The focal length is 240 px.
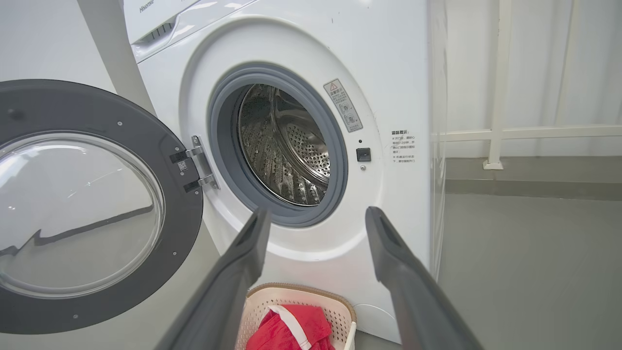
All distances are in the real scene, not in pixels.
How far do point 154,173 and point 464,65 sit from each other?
1.03 m

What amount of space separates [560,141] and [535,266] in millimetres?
552

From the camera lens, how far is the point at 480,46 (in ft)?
2.63

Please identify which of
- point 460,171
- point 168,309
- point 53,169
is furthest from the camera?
point 460,171

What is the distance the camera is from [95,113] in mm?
409

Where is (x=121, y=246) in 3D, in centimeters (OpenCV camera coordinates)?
(-36.3, 13.9, 44.6)

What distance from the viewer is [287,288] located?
1.839 ft

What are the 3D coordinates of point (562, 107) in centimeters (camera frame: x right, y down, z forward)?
(87.8, -23.2, 78.0)

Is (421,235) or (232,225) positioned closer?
(421,235)

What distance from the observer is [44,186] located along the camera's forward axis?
0.36m

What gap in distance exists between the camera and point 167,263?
0.51m

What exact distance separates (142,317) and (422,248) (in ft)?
2.78

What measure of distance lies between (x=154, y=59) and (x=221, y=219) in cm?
38.9

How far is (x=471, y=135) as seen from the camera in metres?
0.93

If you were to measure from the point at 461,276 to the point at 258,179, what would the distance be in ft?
2.01

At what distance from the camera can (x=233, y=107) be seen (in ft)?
1.69

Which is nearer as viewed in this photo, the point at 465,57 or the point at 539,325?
the point at 539,325

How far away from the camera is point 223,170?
0.55 metres

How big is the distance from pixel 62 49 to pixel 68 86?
101.3 centimetres

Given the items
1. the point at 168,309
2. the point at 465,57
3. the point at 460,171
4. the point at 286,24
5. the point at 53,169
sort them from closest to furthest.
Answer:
the point at 286,24 < the point at 53,169 < the point at 168,309 < the point at 465,57 < the point at 460,171

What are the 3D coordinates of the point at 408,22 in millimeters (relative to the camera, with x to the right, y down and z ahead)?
(110, -169, 260)

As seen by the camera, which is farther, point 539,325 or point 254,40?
point 539,325

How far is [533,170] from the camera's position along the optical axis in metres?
0.88
